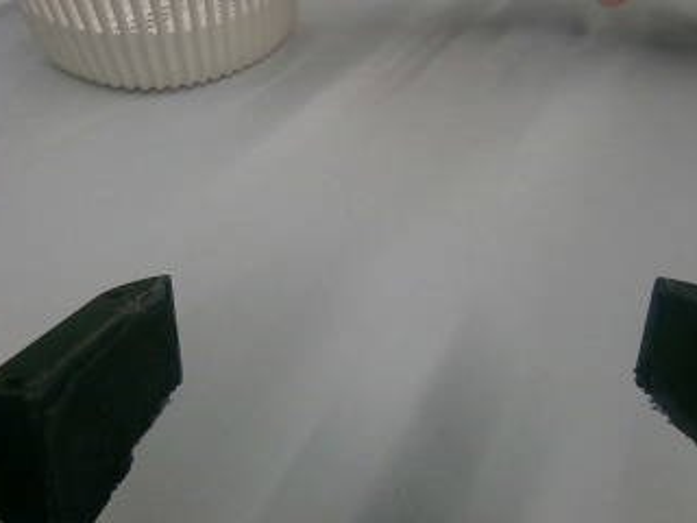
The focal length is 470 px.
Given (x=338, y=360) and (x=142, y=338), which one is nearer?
(x=142, y=338)

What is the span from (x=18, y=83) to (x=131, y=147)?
3.11 inches

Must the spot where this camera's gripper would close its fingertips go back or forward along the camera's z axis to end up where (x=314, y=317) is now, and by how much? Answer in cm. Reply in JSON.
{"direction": "forward", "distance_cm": 5.9}

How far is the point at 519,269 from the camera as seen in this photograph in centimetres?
19.3

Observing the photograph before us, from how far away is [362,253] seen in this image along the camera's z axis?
19.1cm

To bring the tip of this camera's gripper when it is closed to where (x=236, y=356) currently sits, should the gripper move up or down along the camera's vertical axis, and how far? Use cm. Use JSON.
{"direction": "down", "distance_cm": 2.4}

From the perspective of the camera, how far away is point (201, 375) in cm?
15.5

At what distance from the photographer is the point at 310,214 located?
20.3cm

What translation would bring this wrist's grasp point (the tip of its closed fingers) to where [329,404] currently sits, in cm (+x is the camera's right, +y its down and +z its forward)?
(-2.0, 3.8, 3.9)

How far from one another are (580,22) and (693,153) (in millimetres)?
150

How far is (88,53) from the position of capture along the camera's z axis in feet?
0.738

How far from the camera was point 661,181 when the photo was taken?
0.235m

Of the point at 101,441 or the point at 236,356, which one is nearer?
the point at 101,441

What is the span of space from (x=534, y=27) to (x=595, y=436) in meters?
0.294

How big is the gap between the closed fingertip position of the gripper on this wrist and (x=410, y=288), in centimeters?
7.0

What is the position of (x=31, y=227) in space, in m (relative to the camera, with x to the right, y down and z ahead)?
(-0.123, -0.013, 0.187)

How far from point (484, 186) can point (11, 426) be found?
0.669 ft

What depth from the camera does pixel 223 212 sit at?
0.200 m

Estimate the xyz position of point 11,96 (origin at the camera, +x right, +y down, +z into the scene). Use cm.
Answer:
(-16.4, -8.0, 23.5)

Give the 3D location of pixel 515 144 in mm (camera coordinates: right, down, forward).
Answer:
(87, -61, 244)

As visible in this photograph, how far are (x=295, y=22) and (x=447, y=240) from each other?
179 mm

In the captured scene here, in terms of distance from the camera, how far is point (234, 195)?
0.207 metres

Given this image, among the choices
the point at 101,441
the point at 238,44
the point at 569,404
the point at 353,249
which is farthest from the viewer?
the point at 238,44

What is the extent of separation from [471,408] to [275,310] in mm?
76

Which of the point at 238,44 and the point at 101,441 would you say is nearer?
the point at 101,441

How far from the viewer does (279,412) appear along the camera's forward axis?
14.9 cm

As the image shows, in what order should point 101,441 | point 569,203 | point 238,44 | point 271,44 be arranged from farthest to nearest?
point 271,44 > point 238,44 > point 569,203 > point 101,441
